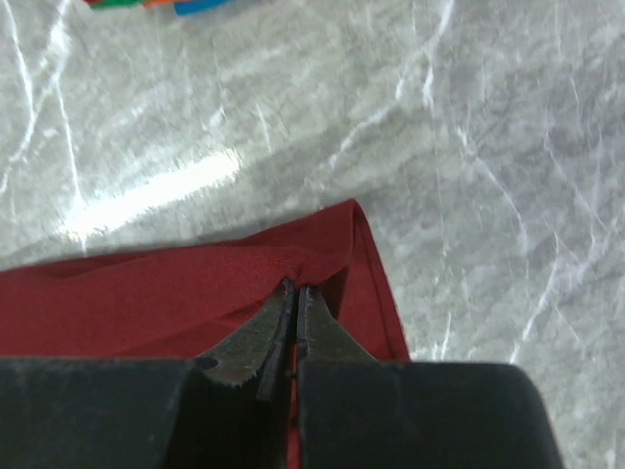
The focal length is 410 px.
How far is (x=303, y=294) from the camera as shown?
4.86 inches

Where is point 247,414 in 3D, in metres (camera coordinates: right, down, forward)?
(-0.008, 0.022, 0.049)

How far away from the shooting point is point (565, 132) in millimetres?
227

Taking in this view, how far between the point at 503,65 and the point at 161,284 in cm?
22.9

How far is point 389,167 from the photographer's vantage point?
0.238m

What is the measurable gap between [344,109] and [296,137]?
0.031 m

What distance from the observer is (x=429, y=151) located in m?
0.235

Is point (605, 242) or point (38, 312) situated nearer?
point (605, 242)

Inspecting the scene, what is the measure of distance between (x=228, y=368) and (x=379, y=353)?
201 mm

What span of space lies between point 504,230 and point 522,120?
0.063 meters

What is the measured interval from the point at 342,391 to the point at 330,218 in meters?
0.209

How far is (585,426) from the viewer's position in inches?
10.20

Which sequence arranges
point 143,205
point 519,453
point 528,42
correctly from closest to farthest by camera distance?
point 519,453 → point 528,42 → point 143,205

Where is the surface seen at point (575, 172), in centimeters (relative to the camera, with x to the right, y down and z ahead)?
(15.0, -3.5, 23.1)

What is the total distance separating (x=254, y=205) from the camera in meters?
0.249

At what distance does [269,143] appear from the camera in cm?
24.1

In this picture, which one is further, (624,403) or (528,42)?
(624,403)

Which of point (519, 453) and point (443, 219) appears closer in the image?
point (519, 453)

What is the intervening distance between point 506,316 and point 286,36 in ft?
0.690

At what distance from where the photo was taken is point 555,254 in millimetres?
240

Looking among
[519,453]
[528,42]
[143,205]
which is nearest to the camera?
[519,453]

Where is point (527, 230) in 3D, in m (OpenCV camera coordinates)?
(0.126, -0.002, 0.239)

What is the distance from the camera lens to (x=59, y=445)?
30 mm
